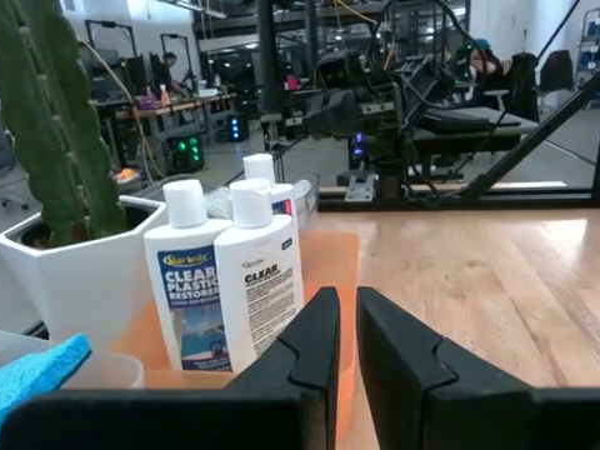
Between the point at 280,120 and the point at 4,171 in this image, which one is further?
the point at 4,171

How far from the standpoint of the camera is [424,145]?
3.572ft

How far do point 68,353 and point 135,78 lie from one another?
466.2 centimetres

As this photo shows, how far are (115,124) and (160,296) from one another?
14.558 feet

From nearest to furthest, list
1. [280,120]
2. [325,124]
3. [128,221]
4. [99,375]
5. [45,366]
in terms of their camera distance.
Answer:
[45,366] < [99,375] < [128,221] < [325,124] < [280,120]

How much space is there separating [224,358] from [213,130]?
16.593ft

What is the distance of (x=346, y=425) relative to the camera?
29.3cm

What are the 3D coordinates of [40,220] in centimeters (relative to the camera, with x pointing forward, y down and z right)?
(37.0, -0.4, -23.7)

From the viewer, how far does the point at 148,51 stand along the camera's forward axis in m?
4.606

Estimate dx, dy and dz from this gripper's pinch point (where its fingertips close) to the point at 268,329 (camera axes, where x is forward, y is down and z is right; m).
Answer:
(0.179, 0.054, -0.034)

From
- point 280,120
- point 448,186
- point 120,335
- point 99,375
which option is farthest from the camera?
point 448,186

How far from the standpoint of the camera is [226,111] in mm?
4963

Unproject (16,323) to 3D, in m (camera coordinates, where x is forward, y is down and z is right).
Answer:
(2.091, 0.509, -1.468)

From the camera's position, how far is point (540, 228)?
1.991 ft

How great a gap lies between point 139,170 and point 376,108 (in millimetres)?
4417

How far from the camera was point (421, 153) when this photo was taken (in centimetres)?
110.0

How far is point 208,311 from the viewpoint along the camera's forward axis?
295mm

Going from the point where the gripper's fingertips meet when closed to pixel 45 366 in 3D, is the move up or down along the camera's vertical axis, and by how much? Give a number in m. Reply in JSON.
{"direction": "down", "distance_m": 0.067}

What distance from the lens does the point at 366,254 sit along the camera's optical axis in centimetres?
57.2

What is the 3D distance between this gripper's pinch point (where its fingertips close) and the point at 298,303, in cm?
20.9

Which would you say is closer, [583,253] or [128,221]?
[128,221]

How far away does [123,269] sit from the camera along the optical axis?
1.095ft

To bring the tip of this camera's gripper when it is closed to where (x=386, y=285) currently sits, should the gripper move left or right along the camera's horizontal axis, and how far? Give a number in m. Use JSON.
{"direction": "right", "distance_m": 0.093}

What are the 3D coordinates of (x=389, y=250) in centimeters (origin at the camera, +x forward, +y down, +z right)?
(57.5, 3.6, 12.7)

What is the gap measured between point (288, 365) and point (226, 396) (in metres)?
0.030

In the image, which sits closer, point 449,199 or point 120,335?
point 120,335

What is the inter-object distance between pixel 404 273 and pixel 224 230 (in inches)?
11.86
